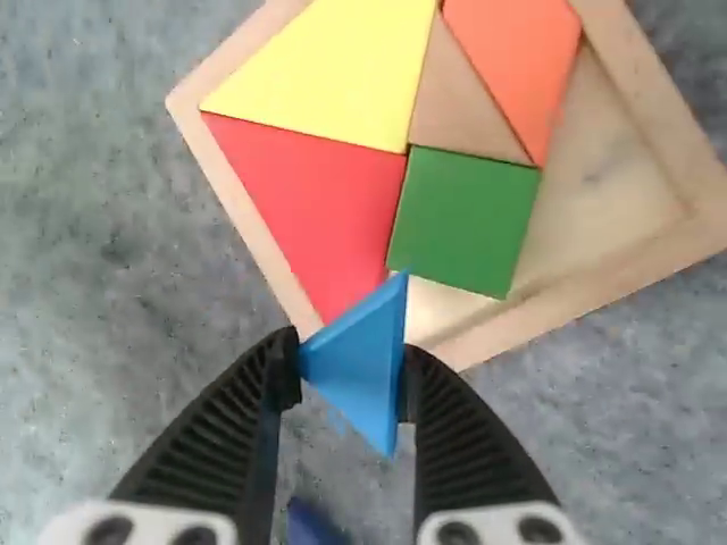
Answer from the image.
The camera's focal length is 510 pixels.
The range offset of the yellow triangle @ (329, 74) beyond the spot at pixel (677, 145) is 1.0 inches.
The actual distance between the square wooden tray @ (654, 148) and the yellow triangle @ (329, 74) is close to 3.9 inches.
Given the light blue triangle @ (361, 367) and the square wooden tray @ (654, 148), the farther one from the lens is the square wooden tray.
